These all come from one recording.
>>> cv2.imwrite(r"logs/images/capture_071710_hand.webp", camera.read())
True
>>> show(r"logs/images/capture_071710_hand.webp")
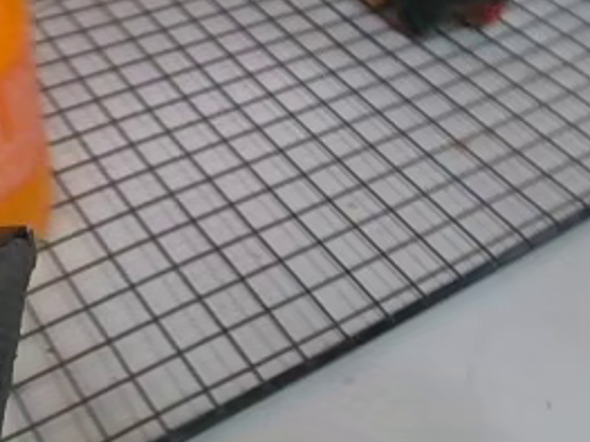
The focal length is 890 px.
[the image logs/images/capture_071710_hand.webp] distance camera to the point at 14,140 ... 20 cm
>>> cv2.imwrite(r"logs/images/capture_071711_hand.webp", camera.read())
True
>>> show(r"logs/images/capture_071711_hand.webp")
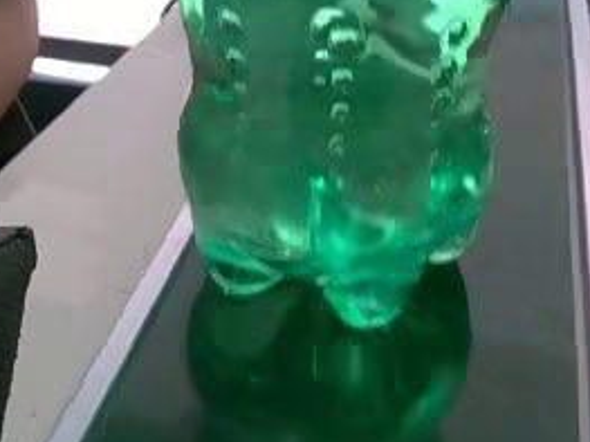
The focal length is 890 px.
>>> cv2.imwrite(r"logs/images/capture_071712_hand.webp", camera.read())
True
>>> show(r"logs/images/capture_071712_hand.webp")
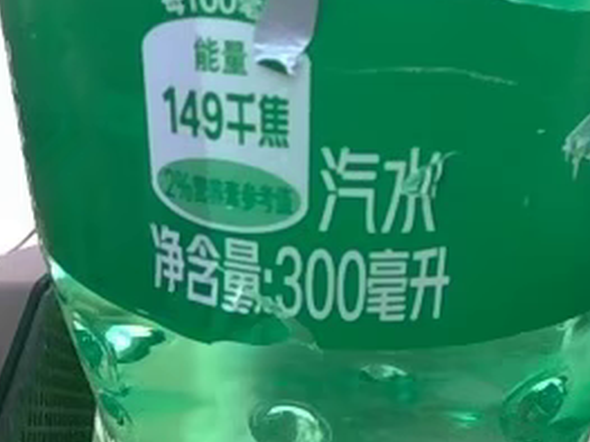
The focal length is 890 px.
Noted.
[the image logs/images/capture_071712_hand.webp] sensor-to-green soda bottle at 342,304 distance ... 6 cm
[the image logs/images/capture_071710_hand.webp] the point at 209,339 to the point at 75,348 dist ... 3 cm
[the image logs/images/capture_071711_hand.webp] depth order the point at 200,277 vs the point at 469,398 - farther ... The point at 200,277
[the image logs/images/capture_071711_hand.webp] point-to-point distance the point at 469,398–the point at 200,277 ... 6 cm
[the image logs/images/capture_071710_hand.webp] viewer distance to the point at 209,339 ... 22 cm
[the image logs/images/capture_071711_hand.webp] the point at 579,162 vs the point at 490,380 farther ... The point at 579,162
